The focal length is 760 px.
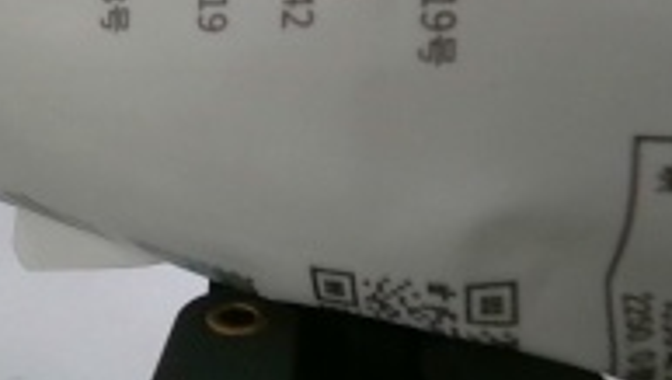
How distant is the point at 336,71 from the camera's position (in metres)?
0.06

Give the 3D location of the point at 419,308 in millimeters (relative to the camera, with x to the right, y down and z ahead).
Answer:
(8, 11, 73)

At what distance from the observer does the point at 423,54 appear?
0.204ft

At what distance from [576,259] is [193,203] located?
3.5 centimetres

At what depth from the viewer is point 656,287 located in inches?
2.63

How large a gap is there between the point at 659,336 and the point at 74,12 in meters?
0.06

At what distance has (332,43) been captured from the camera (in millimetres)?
64

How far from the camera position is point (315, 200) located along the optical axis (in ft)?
0.23

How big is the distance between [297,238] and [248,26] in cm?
2.1

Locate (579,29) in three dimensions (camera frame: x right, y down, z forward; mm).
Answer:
(18, -12, 58)

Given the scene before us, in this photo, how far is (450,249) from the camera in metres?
0.07

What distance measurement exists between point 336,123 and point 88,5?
0.081 ft

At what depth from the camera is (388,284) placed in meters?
0.07

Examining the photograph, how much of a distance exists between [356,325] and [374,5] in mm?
36

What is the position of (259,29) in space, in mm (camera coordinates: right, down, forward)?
(-7, -14, 64)

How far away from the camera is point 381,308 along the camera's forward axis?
74 mm

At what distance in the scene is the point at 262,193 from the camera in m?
0.07

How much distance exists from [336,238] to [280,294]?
1.1 cm
